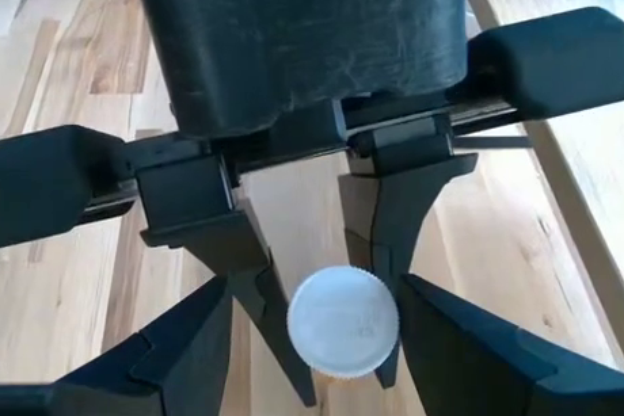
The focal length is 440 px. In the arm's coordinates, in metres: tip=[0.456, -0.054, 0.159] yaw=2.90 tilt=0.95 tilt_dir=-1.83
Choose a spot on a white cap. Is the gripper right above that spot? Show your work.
White cap: at (341, 320)
Where the gripper would land: (321, 291)
Offset right in the image ≈ 0.003 m
Offset up in the image ≈ -0.009 m
Image right, in the arm's axes = (cos(yaw), sin(yaw)) = (cos(2.90), sin(2.90)) = (-0.971, 0.239)
Image up, in the arm's axes = (-sin(yaw), cos(yaw)) = (-0.239, -0.971)
Move = offset right * image right + offset up * image up = 0.003 * (-0.971, 0.239) + (-0.009) * (-0.239, -0.971) = (-0.001, 0.009) m
New position = tip + move = (0.456, -0.054) + (-0.001, 0.009) = (0.455, -0.045) m
Length of the move = sqrt((-0.001)^2 + 0.009^2) = 0.009 m
Lined up (within 0.02 m)? 0.009 < 0.02, so yes
